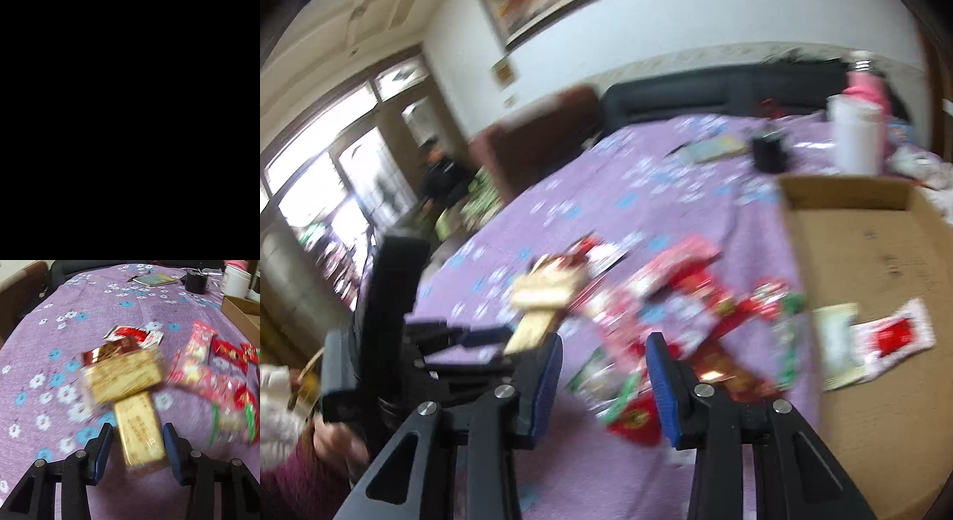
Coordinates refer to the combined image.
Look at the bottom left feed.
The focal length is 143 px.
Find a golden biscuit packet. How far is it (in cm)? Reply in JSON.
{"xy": [139, 429], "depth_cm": 11.6}
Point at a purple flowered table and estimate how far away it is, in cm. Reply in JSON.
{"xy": [35, 340], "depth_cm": 20.0}
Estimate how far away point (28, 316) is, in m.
0.25
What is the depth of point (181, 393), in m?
0.14
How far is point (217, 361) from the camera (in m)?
0.17
